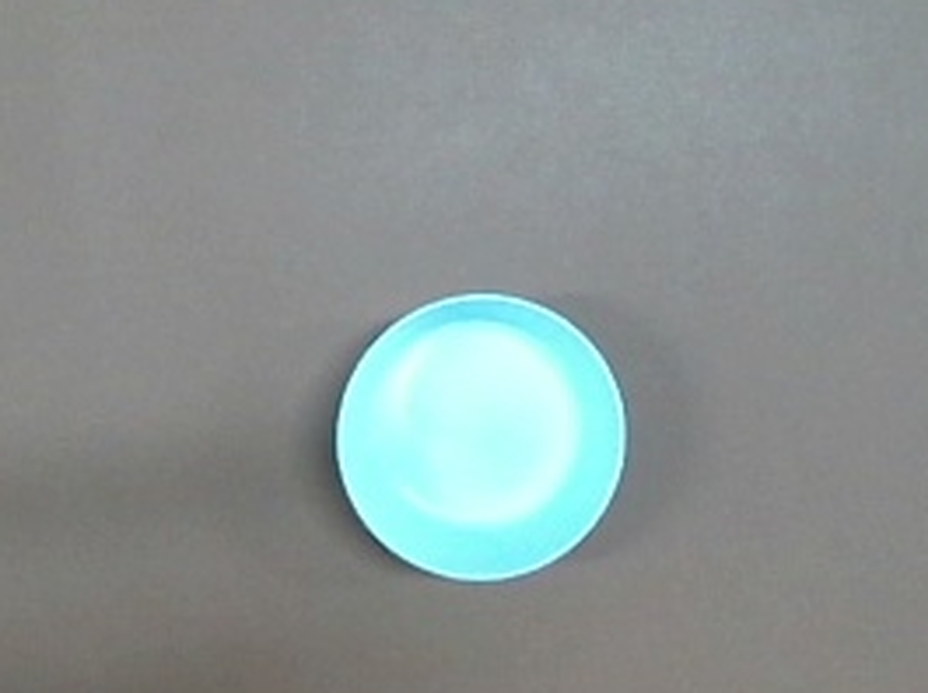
Would the blue bowl make it through a 20 cm-wide passage? Write 1 for yes and 0 for no. Answer: 1
Estimate how far from the lens the blue bowl is. Answer: around 60.5 cm
